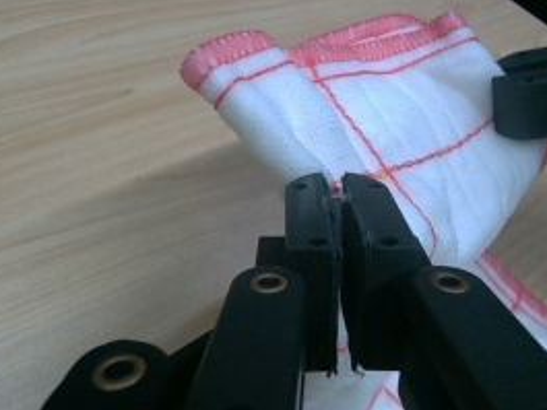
camera-to-point (40, 231) distance: 7.1 inches.
point (300, 112) vs point (393, 93) farther: Point (393, 93).
camera range to point (164, 295): 6.9 inches.
